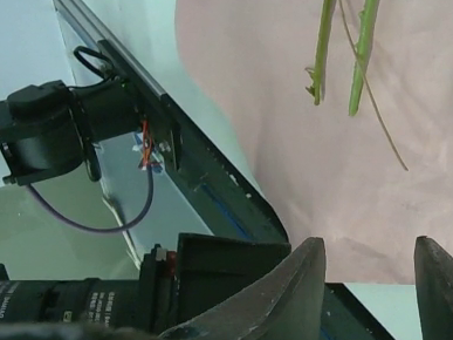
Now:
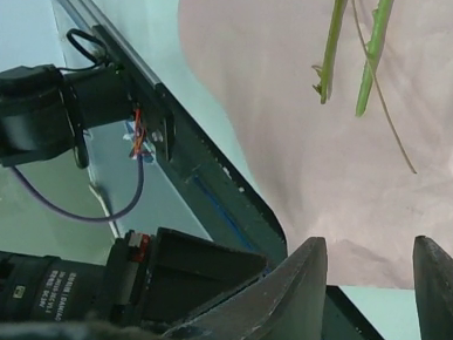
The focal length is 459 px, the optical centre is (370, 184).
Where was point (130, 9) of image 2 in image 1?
[132, 21]
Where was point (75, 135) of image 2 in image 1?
[85, 148]
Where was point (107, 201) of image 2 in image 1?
[119, 211]
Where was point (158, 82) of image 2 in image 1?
[163, 93]
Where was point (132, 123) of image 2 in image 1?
[140, 135]
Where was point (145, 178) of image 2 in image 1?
[155, 188]
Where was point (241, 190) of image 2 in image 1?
[248, 196]
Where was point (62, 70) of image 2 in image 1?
[71, 88]
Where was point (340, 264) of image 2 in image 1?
[341, 262]
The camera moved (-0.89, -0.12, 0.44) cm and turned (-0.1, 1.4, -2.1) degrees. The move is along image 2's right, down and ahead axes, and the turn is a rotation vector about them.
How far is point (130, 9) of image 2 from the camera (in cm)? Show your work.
In image 1: (132, 21)
Lens distortion: small
Without the rotation = (132, 21) rotated by (0.1, -1.4, 2.1) degrees = (124, 9)
Parallax in x = 124 - 130 = -6 px, too small to triangulate
Estimated depth ≈ 47.9 cm
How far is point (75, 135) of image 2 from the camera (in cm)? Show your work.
In image 1: (85, 148)
Lens distortion: small
Without the rotation = (85, 148) rotated by (0.1, -1.4, 2.1) degrees = (71, 136)
Parallax in x = 71 - 75 = -4 px, too small to triangulate
Estimated depth ≈ 48.6 cm
